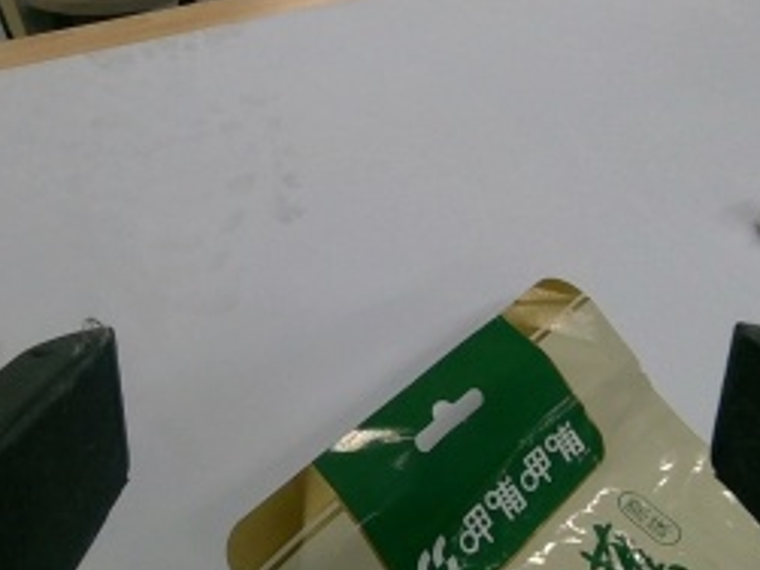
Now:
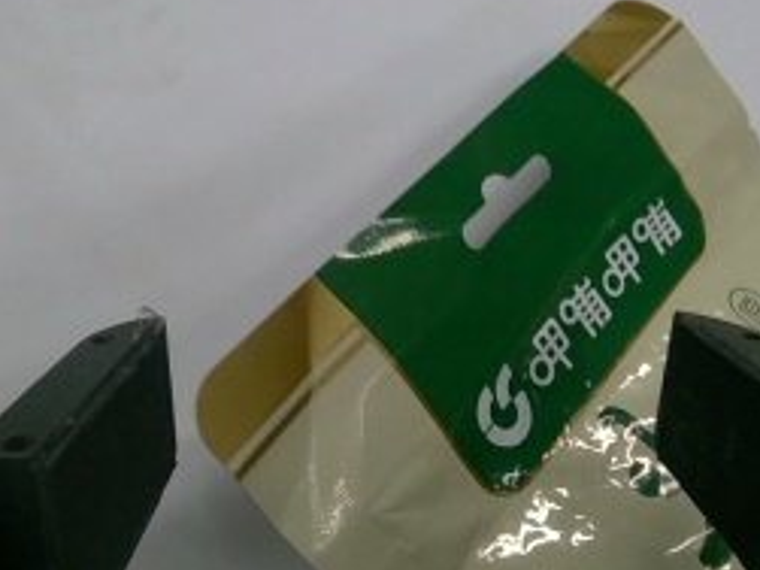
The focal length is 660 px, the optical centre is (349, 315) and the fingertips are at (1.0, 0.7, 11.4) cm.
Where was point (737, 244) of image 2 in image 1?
[628, 458]
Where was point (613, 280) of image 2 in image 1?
[529, 479]
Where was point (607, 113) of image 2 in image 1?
[528, 360]
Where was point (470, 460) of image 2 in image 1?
out of view
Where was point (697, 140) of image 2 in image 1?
[598, 381]
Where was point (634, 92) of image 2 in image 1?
[550, 345]
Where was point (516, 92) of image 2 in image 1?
[464, 342]
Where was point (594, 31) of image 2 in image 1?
[524, 301]
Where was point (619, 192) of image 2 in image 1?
[536, 415]
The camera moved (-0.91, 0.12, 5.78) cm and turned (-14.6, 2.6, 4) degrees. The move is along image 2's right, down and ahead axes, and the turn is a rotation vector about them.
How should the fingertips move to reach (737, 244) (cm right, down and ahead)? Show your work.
In image 1: (628, 458)
Lens distortion: small
Corrected for the turn = (628, 458) rotated by (14.6, -2.6, -4) degrees = (592, 269)
Disparity in x = 592 − 737 = -145 px
Pixels from centre = 592 − 349 = 243 px
Depth = (focal length × move right − pixels from centre × move ahead) / disparity = (660 × (-0.91) − 243 × 5.78) / (-145) = (-600.6 − 1404.54) / (-145) = -2005.14 / (-145) = 13.8 cm
Right of the camera = (x − centre x) × depth / focal length = (737 − 349) × 13.8 / 660 = 8.1 cm
Down from the camera = (y − centre y) × depth / focal length = (244 − 315) × 13.8 / 660 = -1.5 cm
Offset = (right, down, depth) − fingertips = (8.1, -1.5, 13.8) − (1.0, 0.7, 11.4) = (7.1, -2.2, 2.4) cm
Would closing now pinch that exact spot? no
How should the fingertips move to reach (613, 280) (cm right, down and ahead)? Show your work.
In image 1: (529, 479)
Lens distortion: small
Corrected for the turn = (529, 479) rotated by (14.6, -2.6, -4) degrees = (497, 295)
Disparity in x = 497 − 613 = -116 px
Pixels from centre = 497 − 349 = 148 px
Depth = (focal length × move right − pixels from centre × move ahead) / disparity = (660 × (-0.91) − 148 × 5.78) / (-116) = (-600.6 − 855.44) / (-116) = -1456.04 / (-116) = 12.6 cm
Right of the camera = (x − centre x) × depth / focal length = (613 − 349) × 12.6 / 660 = 5.0 cm
Down from the camera = (y − centre y) × depth / focal length = (280 − 315) × 12.6 / 660 = -0.7 cm
Offset = (right, down, depth) − fingertips = (5.0, -0.7, 12.6) − (1.0, 0.7, 11.4) = (4.0, -1.4, 1.2) cm
Would closing now pinch that exact spot? no
